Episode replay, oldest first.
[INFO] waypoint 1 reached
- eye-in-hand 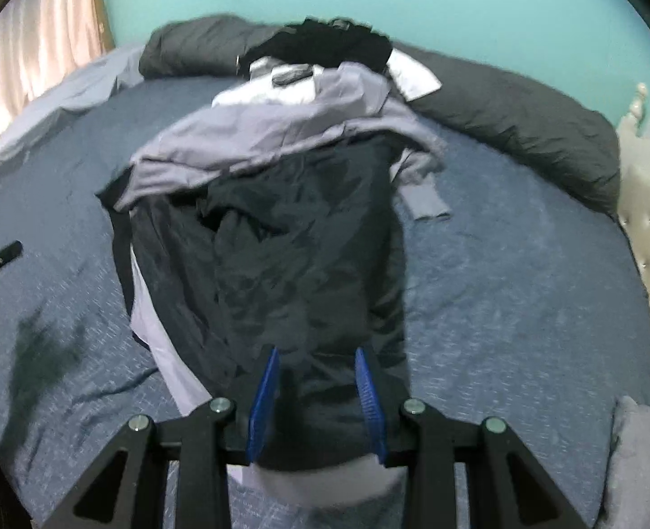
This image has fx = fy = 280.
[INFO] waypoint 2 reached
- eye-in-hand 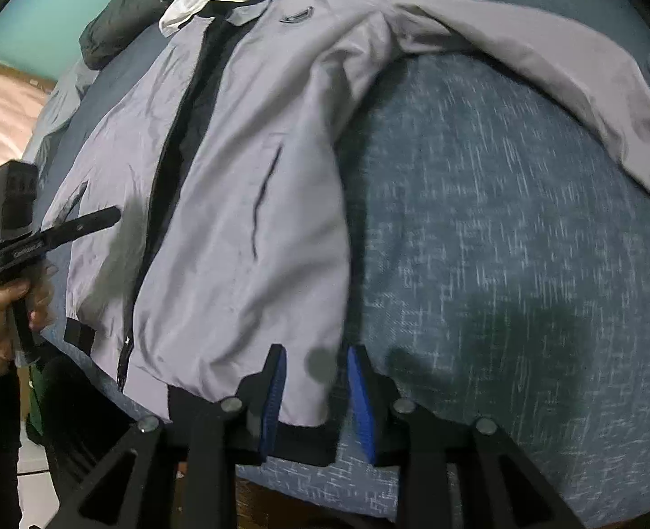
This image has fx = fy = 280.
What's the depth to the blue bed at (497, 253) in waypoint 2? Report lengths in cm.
About 14.5 cm from the camera.
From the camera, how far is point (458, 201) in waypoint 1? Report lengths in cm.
Its depth is about 44.0 cm.
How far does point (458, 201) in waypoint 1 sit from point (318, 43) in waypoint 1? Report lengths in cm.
Estimated: 49.4 cm.
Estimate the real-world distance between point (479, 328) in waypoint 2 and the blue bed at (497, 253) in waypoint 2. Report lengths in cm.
Estimated: 4.7 cm.
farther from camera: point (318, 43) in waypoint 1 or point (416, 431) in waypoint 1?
It's point (318, 43) in waypoint 1.
